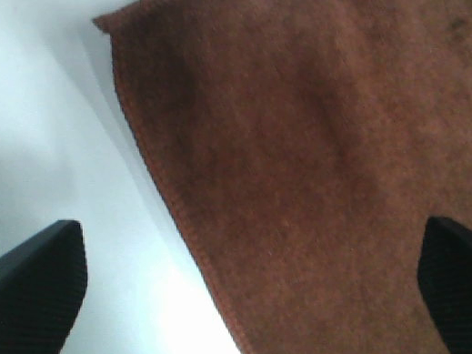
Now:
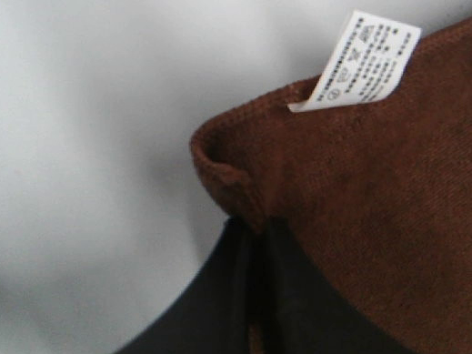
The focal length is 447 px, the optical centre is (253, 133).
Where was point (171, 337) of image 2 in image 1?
on the gripper
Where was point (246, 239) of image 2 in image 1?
on the gripper
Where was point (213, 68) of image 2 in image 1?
out of view
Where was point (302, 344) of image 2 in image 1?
on the gripper
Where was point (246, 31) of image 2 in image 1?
out of view
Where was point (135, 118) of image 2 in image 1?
out of view
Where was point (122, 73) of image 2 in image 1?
out of view
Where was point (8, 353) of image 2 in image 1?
out of view
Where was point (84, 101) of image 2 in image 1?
out of view
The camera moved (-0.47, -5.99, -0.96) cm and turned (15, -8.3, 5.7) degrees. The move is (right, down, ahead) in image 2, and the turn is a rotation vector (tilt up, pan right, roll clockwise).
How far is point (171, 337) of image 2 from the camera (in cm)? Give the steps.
Same point in image 1: it moves with the camera, so can't triangulate
Depth ≈ 6.7 cm
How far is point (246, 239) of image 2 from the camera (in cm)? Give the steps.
Same point in image 1: it moves with the camera, so can't triangulate
Depth ≈ 10.3 cm
